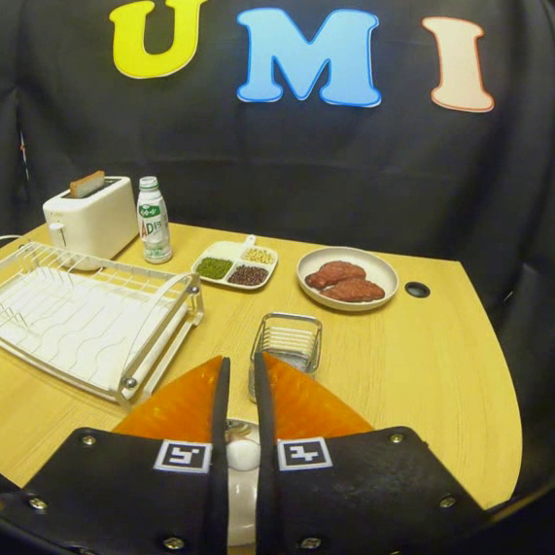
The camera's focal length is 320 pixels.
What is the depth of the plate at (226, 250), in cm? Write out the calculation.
Physical size ~ 15.3 cm
Edge pixels: (202, 252), (273, 269)
Size in pixels = sqrt((273 - 202)**2 + (269 - 252)**2) = 73 px
Depth = focal length * physical size / size in pixels = 320 * 15.3 / 73 = 67.1 cm
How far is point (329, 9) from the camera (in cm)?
52.2
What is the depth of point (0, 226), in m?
0.902
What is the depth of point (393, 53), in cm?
54.3
